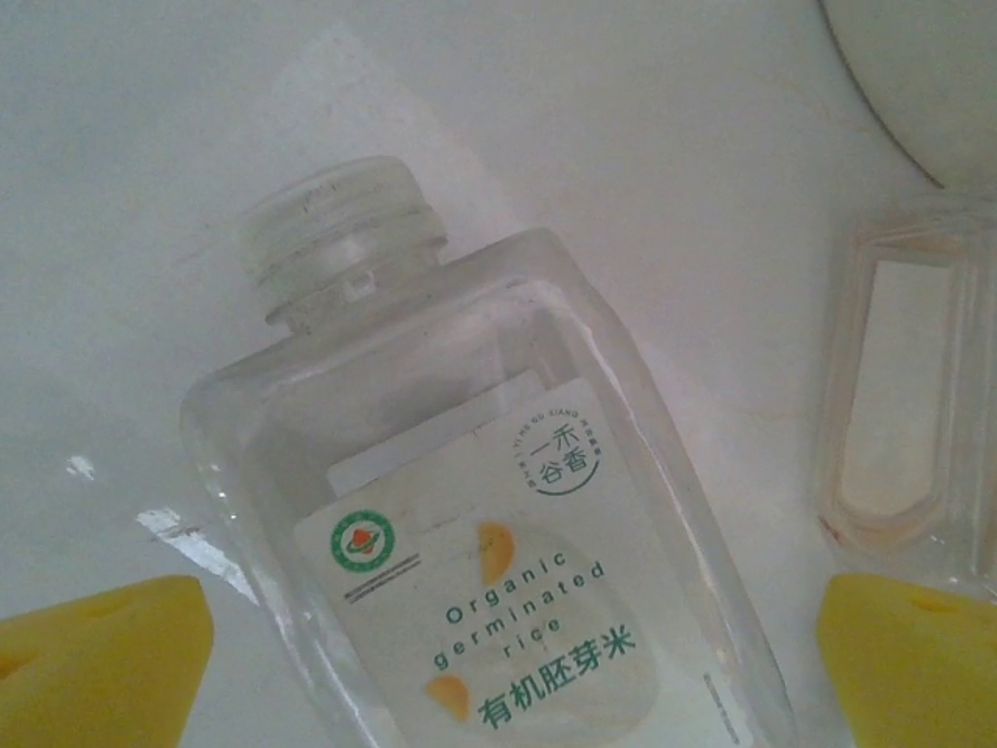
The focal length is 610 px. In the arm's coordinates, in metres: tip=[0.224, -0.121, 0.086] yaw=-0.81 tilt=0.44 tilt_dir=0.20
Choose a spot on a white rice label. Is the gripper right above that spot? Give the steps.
White rice label: at (468, 530)
Spot straight below the gripper: (482, 553)
Error right in the picture ≈ -0.002 m
Error up in the picture ≈ 0.005 m
Picture right, in the arm's axes = (cos(yaw), sin(yaw)) = (cos(-0.81), sin(-0.81)) = (0.689, -0.724)
Picture up, in the arm's axes = (-sin(yaw), cos(yaw)) = (0.724, 0.689)
Move = error right * picture right + error up * picture up = -0.002 * (0.689, -0.724) + 0.005 * (0.724, 0.689) = (0.002, 0.005) m
Target = tip + move = (0.224, -0.121) + (0.002, 0.005) = (0.226, -0.116) m
Distance to move = sqrt(0.002^2 + 0.005^2) = 0.005 m
Lined up (within 0.02 m)? 0.005 < 0.02, so yes
